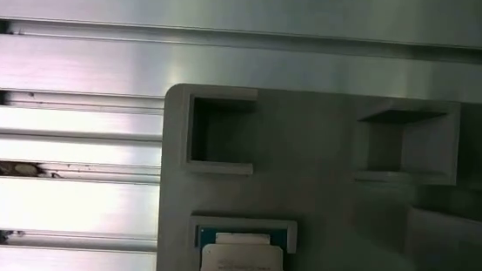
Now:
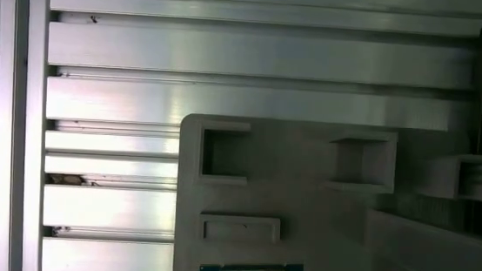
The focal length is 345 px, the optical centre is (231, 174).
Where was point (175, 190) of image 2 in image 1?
[159, 183]
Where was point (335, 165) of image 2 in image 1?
[367, 150]
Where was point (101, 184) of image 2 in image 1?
[64, 175]
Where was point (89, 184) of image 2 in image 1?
[48, 175]
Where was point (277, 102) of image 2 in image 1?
[292, 69]
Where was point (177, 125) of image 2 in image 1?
[162, 98]
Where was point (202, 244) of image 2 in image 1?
[193, 254]
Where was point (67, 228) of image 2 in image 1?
[20, 233]
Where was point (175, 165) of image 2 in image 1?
[159, 149]
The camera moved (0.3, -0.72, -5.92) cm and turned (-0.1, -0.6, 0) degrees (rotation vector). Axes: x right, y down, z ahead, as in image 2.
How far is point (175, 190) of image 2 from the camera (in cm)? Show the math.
Match in image 1: (159, 183)
Lens distortion: small
Corrected for the turn = (159, 183) rotated by (0.1, 0.6, 0) degrees = (163, 182)
Disparity in x = 163 - 175 = -12 px
Pixels from centre = 163 - 231 = -68 px
Depth = (focal length × move right - pixels from centre × move ahead) / disparity = (345 × 0.3 - (-68) × (-5.92)) / (-12) = (103.5 - 402.56) / (-12) = -299.06 / (-12) = 24.9 cm
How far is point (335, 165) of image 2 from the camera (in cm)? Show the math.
Match in image 1: (367, 150)
Lens distortion: small
Corrected for the turn = (367, 150) rotated by (0.1, 0.6, 0) degrees = (371, 149)
Disparity in x = 371 - 335 = 36 px
Pixels from centre = 371 - 231 = 140 px
Depth = (focal length × move right - pixels from centre × move ahead) / disparity = (345 × 0.3 - 140 × (-5.92)) / 36 = (103.5 - (-828.8)) / 36 = 932.3 / 36 = 25.9 cm
